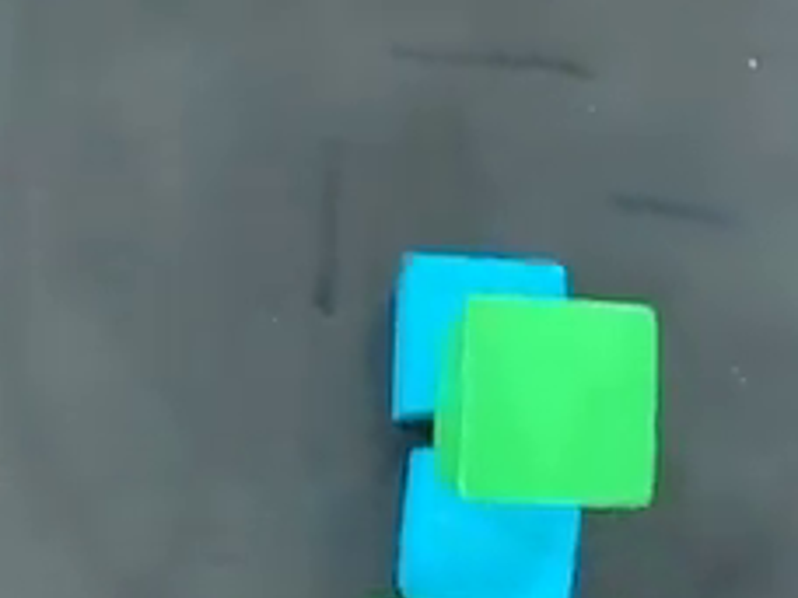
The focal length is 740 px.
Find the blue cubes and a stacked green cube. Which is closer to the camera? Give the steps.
Blue cubes: pixel (484, 543), depth ≈ 13.2 cm
Stacked green cube: pixel (551, 393), depth ≈ 10.5 cm
Comparison: 10.5 < 13.2
Closer: stacked green cube
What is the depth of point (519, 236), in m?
0.17
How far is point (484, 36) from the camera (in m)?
0.17
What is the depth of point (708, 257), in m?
0.17
